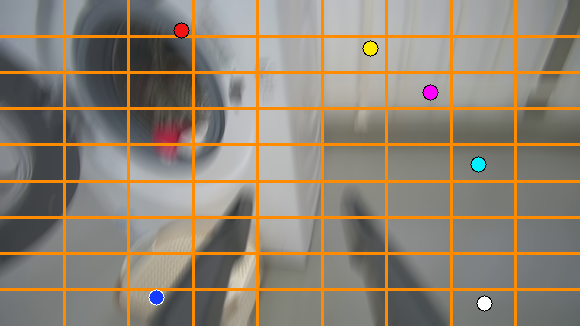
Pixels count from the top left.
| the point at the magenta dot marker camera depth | 1066 millimetres |
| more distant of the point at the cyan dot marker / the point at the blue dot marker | The point at the cyan dot marker |
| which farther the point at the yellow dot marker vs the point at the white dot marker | The point at the yellow dot marker |
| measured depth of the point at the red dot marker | 352 millimetres |
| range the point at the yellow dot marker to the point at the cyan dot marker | 678 millimetres |
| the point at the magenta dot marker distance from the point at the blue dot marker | 1324 millimetres |
